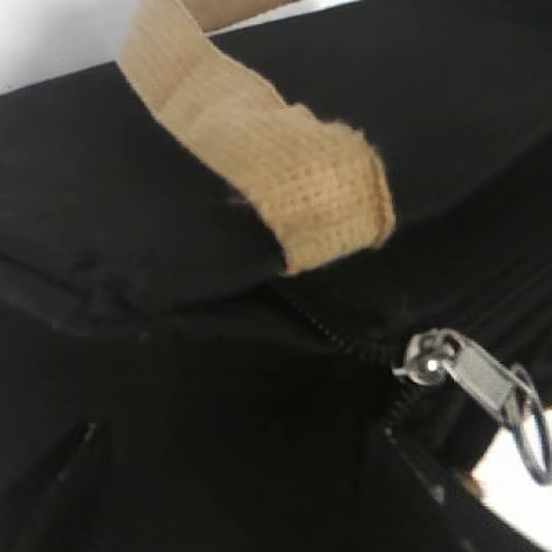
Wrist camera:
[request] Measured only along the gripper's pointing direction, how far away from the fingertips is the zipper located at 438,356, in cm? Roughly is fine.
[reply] about 1cm
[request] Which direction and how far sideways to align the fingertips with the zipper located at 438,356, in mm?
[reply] 36mm right
